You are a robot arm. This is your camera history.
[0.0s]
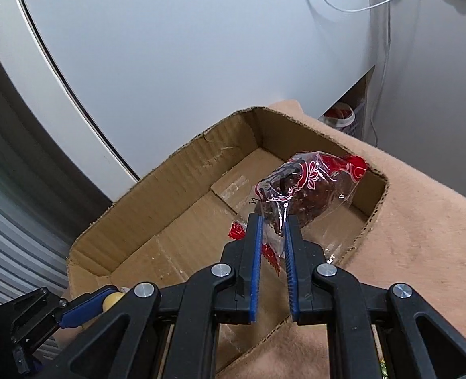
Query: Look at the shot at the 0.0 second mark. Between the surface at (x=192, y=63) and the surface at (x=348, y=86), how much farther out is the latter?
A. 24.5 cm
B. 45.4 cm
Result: A
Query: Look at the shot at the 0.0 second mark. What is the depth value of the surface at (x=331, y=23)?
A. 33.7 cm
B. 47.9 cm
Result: A
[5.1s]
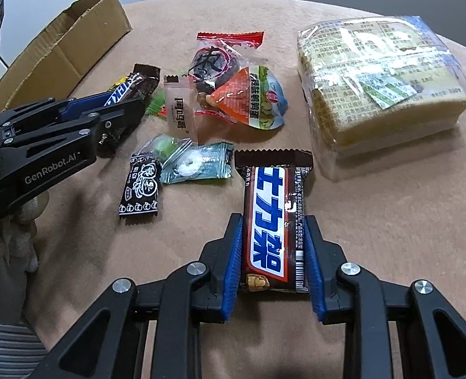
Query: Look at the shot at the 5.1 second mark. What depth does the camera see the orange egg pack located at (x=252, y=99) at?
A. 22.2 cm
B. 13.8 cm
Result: B
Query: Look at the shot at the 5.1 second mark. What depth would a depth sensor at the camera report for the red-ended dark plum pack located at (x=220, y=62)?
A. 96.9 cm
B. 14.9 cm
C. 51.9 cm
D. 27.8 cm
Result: B
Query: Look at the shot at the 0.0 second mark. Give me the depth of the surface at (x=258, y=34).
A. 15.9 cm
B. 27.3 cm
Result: B
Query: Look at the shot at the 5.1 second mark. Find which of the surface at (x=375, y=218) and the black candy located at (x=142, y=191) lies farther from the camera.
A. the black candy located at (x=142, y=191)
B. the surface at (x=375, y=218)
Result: A
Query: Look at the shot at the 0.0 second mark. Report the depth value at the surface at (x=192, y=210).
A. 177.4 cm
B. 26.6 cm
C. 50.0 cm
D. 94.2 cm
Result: B
